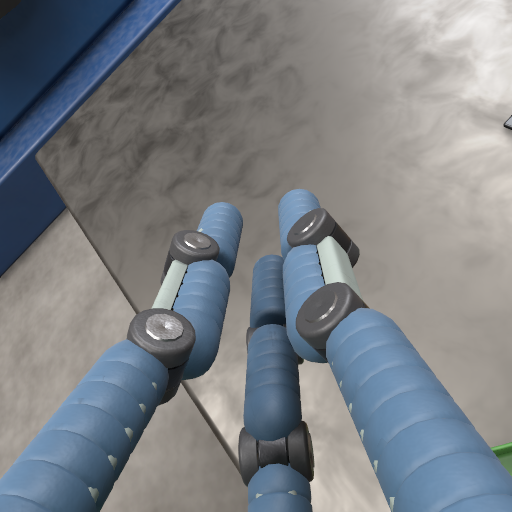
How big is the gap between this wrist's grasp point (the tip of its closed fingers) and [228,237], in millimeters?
22

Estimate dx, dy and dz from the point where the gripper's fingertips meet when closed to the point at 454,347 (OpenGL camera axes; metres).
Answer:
(0.187, -0.091, -0.260)

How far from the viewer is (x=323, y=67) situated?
67.3cm

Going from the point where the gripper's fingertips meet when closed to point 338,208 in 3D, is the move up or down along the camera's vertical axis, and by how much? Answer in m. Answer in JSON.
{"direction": "up", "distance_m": 0.056}

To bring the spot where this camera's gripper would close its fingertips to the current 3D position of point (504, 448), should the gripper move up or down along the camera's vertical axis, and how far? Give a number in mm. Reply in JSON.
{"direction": "down", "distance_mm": 148}

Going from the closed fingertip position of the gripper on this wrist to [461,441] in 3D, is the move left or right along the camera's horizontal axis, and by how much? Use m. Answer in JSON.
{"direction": "right", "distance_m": 0.023}

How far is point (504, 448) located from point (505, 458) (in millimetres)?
46

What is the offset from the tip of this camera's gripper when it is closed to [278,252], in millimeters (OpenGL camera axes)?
(25, 1, -399)

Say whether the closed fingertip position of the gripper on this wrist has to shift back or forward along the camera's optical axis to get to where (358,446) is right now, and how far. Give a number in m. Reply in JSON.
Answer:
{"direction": "forward", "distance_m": 0.261}

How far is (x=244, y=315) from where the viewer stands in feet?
1.80

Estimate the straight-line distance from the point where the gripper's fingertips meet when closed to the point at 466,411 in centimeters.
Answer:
33.0

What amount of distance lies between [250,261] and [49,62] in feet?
6.81

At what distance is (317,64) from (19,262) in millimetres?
2155

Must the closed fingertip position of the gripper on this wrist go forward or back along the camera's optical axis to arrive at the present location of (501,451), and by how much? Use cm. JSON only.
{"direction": "forward", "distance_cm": 18.6}

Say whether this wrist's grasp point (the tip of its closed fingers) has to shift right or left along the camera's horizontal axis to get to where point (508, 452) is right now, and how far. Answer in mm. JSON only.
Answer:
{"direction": "right", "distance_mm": 206}

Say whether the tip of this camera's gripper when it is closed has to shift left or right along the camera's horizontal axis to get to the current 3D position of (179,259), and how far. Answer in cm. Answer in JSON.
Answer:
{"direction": "left", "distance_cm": 2.6}

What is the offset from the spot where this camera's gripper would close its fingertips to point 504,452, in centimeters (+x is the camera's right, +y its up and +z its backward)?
(20.1, -16.5, -20.0)

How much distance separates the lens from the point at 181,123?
77.3 centimetres

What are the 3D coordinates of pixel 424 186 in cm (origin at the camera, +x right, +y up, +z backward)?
(19.3, 8.0, -51.3)

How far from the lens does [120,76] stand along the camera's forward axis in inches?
36.94
